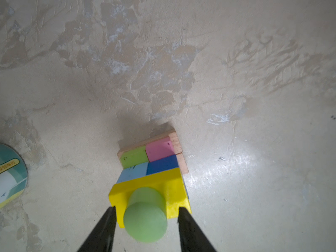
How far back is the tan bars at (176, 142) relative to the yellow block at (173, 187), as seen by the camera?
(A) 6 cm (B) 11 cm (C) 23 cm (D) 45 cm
A
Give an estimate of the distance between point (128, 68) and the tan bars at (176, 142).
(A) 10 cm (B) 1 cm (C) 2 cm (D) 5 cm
A
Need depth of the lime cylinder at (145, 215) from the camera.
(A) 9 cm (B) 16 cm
A
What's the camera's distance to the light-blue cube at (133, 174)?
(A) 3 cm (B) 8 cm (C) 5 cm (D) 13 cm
D
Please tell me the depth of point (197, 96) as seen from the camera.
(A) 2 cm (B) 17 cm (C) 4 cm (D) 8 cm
B
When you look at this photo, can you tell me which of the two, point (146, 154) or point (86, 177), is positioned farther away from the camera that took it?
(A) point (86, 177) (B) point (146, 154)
A
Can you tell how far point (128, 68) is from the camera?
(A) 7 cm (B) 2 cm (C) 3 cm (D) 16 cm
D
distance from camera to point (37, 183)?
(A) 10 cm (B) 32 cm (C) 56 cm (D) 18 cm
D
